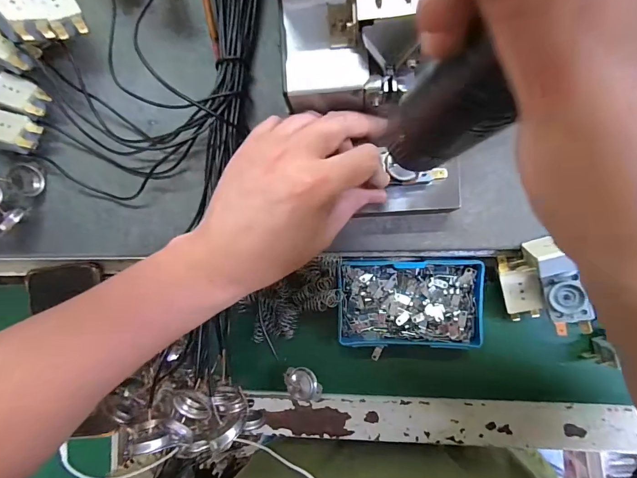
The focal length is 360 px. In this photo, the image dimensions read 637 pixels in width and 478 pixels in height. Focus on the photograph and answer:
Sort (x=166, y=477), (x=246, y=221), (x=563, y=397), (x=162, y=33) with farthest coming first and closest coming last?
(x=166, y=477)
(x=162, y=33)
(x=563, y=397)
(x=246, y=221)

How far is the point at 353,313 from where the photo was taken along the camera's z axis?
0.312 meters

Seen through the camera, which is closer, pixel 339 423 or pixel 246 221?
pixel 246 221

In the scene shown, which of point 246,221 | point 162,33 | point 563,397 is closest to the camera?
point 246,221

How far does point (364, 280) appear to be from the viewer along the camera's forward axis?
0.311 metres

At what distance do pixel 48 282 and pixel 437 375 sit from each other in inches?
15.39

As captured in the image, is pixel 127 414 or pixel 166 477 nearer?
pixel 127 414

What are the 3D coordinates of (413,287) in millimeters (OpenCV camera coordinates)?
(82, 42, 313)

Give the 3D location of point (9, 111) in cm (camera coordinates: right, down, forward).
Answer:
(-26.9, -11.0, 31.4)

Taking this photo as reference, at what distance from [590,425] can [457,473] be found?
11.6cm

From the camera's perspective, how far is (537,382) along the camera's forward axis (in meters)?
0.295

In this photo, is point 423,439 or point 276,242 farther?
point 423,439

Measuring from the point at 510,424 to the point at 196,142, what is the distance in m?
0.356

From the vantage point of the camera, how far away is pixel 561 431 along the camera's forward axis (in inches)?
11.82

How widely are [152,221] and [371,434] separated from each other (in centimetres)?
27.1

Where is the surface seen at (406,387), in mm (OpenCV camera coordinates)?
(82, 140, 334)

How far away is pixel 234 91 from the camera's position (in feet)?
0.950

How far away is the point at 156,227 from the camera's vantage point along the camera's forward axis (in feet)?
1.034

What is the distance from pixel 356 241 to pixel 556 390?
199 millimetres

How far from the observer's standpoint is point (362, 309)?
1.027 ft

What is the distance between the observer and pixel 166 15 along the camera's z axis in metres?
0.338

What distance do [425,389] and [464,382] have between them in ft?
0.113

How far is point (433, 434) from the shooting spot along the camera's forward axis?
310 millimetres
